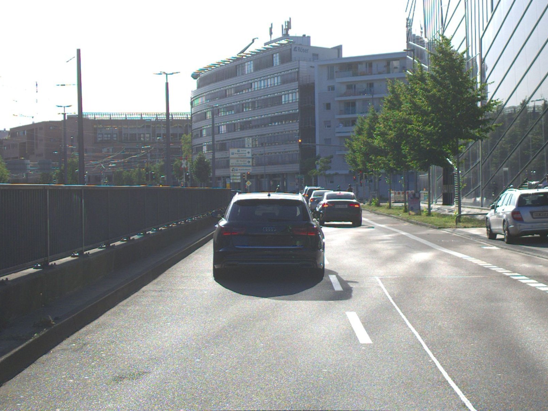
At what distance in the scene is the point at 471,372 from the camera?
31.7ft

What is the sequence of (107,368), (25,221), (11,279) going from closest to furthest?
(107,368), (11,279), (25,221)

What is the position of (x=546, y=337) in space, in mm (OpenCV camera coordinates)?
(2742, 1321, 11768)

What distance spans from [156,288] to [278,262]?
206 centimetres

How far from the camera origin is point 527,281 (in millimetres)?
18463

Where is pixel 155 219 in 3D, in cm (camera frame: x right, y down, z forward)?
(-245, 29, 2419)

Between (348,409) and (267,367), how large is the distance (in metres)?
1.86

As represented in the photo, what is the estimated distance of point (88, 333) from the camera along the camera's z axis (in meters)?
11.9

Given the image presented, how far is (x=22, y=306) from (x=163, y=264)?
8037 millimetres

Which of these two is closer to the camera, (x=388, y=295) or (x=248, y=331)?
(x=248, y=331)

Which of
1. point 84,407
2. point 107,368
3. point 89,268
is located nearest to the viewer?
point 84,407

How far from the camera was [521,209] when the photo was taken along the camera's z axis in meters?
31.3

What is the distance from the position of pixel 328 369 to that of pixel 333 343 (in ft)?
5.08

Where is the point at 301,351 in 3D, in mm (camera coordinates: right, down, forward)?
(247, 1323, 10676)

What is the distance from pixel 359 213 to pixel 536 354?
36.4 m

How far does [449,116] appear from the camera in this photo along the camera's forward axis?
4545cm

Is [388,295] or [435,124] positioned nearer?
[388,295]

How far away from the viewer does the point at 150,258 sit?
2139cm

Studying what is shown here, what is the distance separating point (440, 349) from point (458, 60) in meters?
35.8

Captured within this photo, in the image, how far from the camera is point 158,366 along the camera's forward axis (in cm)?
983

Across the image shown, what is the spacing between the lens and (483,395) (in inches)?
341

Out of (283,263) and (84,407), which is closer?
(84,407)

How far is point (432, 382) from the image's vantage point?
9.12 metres
